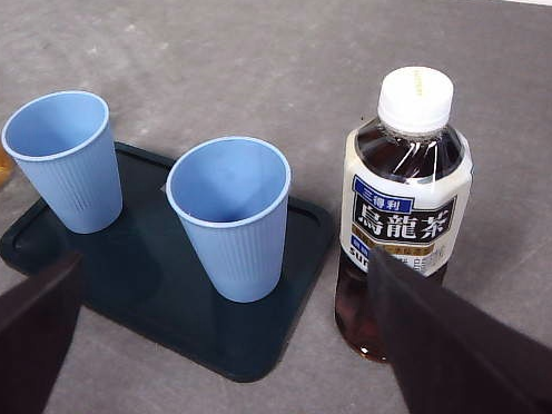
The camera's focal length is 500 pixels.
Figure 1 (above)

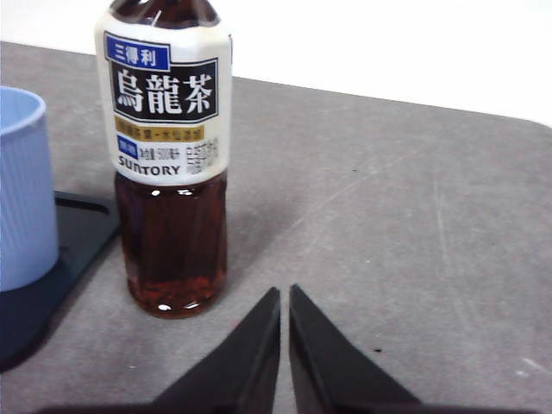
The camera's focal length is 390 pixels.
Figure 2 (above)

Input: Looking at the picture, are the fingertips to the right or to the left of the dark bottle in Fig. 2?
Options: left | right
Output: right
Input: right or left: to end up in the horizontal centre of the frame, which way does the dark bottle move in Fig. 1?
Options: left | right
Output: left
